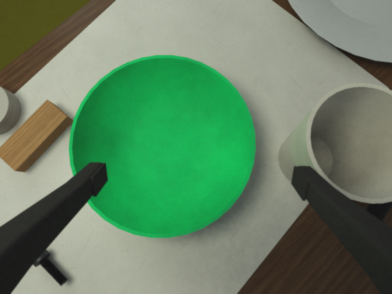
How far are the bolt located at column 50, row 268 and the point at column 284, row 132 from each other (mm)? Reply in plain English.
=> Straight-line distance, the bolt located at column 50, row 268 to the point at column 284, row 132: 262mm.
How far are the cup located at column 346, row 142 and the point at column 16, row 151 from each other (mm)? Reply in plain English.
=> Straight-line distance, the cup located at column 346, row 142 to the point at column 16, row 151: 315mm.
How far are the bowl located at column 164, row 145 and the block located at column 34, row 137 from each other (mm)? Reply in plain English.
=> Straight-line distance, the bowl located at column 164, row 145 to the block located at column 34, row 137: 128mm.
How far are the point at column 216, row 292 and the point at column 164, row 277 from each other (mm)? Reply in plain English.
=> Straight-line distance, the point at column 216, row 292 to the point at column 164, row 277: 51mm.
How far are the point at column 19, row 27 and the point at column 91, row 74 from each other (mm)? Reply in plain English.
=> Straight-line distance, the point at column 19, row 27 to the point at column 91, row 74: 1042mm.
